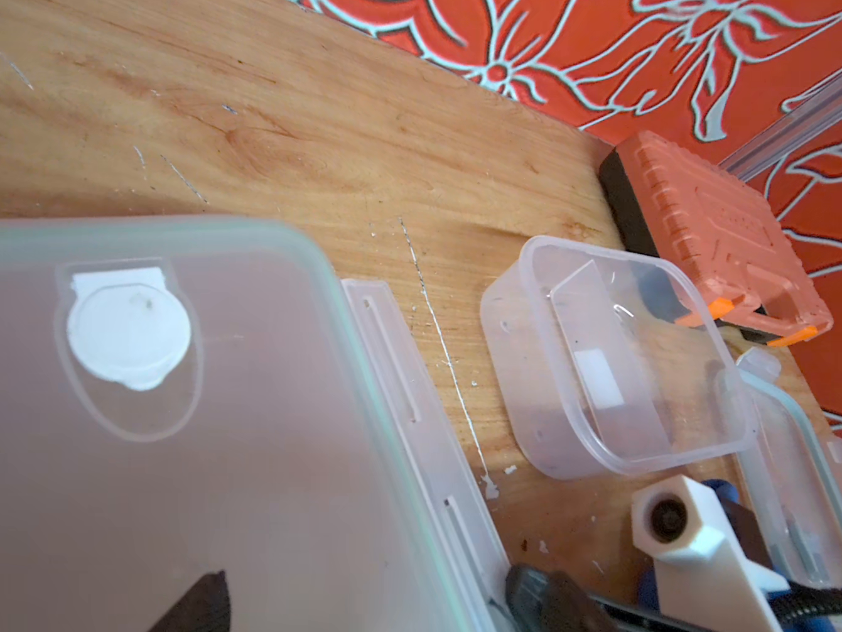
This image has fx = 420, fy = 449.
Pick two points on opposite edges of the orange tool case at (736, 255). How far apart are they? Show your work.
True size ≈ 31.0 cm
Opposite edges: (610, 154), (828, 329)
Size in pixels = √((828 − 610)² + (329 − 154)²) = 280 px
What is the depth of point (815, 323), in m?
0.466
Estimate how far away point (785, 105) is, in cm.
57.9
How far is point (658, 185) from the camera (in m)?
0.408
